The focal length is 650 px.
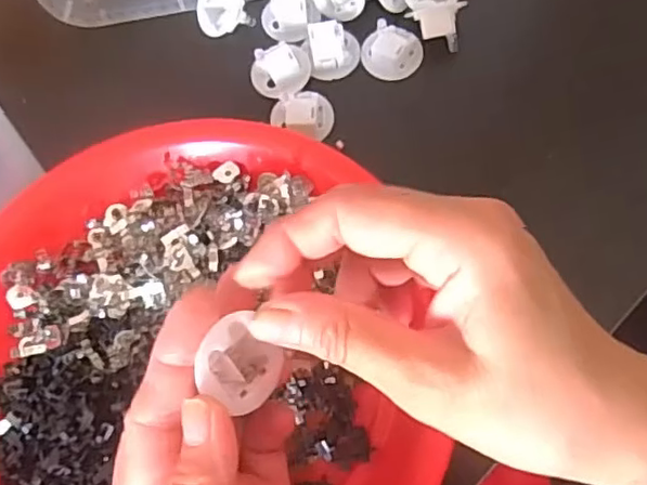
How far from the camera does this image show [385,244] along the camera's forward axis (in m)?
0.193

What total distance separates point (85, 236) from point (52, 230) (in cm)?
1.5

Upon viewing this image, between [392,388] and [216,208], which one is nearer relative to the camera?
[392,388]

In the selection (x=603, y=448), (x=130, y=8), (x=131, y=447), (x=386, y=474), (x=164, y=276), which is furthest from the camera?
(x=130, y=8)

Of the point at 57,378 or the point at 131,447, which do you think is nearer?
the point at 131,447

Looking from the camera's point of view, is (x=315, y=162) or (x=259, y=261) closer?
(x=259, y=261)

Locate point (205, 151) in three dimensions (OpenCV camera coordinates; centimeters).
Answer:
(-5.9, -4.6, 32.7)

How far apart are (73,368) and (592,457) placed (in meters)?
0.221

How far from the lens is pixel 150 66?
1.387 feet

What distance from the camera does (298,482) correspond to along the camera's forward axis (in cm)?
28.2

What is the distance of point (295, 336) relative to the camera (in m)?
0.203

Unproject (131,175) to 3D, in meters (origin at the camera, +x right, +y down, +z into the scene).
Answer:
(-0.097, -0.034, 0.333)

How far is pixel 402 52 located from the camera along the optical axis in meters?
0.344

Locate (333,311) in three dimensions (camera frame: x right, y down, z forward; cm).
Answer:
(0.3, 2.1, 20.1)

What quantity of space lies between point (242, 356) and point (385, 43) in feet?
0.643

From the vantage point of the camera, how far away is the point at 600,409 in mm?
181

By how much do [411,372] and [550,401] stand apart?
0.131 feet

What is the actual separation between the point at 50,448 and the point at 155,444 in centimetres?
10.8

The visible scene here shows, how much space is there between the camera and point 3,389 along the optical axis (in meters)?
0.303

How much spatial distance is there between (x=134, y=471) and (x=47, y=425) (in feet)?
0.350

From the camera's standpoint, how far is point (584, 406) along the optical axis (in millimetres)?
180

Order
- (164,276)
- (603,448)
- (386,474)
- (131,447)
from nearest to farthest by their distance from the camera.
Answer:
(603,448)
(131,447)
(386,474)
(164,276)

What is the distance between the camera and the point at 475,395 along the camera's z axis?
0.598ft
